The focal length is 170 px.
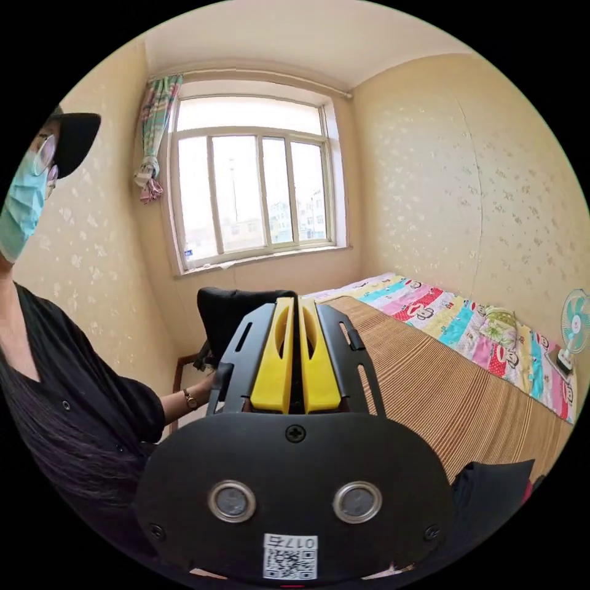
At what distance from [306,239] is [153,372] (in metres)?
2.014

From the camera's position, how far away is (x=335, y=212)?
186.7cm

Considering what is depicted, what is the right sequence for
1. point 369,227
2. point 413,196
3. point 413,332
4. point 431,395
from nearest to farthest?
point 431,395 → point 413,332 → point 413,196 → point 369,227

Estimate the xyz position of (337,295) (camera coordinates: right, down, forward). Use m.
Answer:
(0.345, -0.045, 1.342)

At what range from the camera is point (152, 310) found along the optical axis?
1.259 meters

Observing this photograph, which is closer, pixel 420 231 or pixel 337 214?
pixel 420 231

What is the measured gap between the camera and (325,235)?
1.985 metres

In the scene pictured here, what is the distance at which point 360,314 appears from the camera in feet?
3.475

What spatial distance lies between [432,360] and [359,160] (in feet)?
7.168

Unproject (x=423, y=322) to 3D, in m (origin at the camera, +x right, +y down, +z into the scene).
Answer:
(0.808, 0.136, 0.893)

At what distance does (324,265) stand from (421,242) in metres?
1.036

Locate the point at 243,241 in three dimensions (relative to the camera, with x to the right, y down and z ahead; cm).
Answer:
(-48.9, -58.0, 160.1)

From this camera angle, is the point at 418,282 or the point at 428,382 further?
the point at 418,282

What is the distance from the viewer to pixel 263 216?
5.199ft

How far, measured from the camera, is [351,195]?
172.7 centimetres

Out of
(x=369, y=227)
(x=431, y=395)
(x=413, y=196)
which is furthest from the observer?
(x=369, y=227)

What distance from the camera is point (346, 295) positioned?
4.352 feet

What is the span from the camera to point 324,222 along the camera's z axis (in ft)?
6.316

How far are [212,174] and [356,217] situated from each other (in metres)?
1.621

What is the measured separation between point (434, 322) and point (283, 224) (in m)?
1.606

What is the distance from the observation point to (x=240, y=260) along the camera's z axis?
150.8 cm

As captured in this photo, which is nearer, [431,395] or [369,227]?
[431,395]

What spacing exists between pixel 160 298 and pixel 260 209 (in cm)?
129.2
